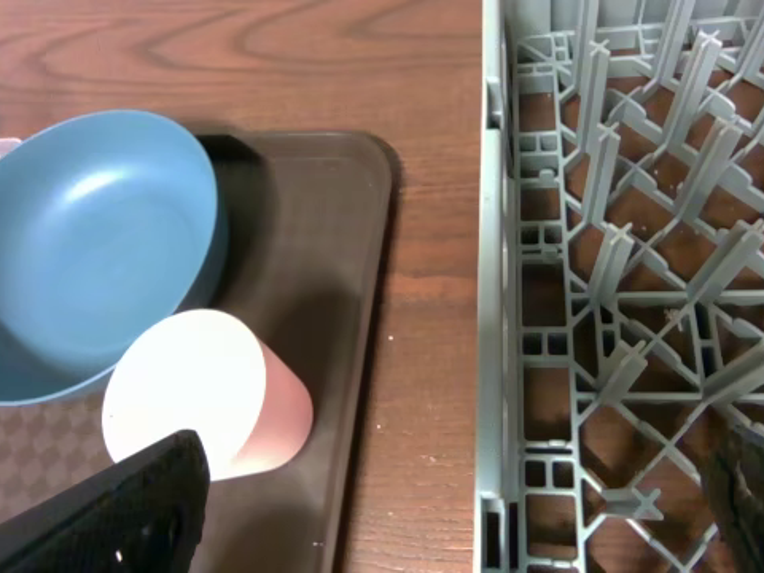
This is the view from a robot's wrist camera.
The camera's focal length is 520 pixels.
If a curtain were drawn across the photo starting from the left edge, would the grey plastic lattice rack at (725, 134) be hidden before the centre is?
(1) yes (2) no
(2)
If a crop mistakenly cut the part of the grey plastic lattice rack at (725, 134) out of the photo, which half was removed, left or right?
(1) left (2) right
(2)
